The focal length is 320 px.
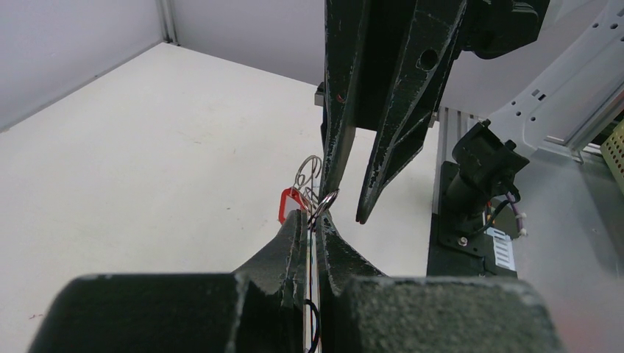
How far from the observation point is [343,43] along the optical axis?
0.485 ft

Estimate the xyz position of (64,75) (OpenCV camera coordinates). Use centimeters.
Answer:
(-46.1, -19.0, 57.7)

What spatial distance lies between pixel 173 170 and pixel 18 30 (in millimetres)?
326

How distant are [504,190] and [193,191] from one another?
44.5 cm

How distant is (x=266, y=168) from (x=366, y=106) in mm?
369

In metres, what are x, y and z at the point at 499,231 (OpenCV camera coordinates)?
(0.293, 0.083, 0.509)

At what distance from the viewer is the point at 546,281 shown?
1.495 ft

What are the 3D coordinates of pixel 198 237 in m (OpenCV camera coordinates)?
(-0.156, 0.077, 0.422)

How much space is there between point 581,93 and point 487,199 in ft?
0.574

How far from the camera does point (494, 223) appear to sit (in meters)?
0.516

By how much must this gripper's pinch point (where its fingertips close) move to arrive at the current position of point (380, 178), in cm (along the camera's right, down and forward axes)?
(3.5, -1.9, 1.6)

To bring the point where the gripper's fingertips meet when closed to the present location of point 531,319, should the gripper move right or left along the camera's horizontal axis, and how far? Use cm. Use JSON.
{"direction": "right", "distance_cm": 2.3}

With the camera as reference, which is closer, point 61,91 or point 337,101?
point 337,101

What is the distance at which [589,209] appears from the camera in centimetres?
57.3

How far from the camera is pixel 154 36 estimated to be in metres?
0.741

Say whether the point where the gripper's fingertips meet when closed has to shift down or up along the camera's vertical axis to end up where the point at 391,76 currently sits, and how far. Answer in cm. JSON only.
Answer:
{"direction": "up", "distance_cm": 6.8}

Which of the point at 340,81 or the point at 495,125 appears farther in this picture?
the point at 495,125

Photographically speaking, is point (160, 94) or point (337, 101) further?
point (160, 94)

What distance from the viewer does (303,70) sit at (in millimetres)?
746

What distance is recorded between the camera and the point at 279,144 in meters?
0.567

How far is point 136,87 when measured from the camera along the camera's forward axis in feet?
2.078

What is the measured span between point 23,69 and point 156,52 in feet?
0.890

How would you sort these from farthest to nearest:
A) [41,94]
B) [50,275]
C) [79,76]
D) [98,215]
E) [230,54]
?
[230,54] > [79,76] > [41,94] > [98,215] > [50,275]

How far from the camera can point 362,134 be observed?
61.0 centimetres

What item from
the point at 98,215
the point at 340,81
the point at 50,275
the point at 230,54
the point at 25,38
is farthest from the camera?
the point at 230,54

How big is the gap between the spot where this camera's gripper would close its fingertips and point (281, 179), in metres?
0.365

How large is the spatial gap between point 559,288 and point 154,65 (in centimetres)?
85.0
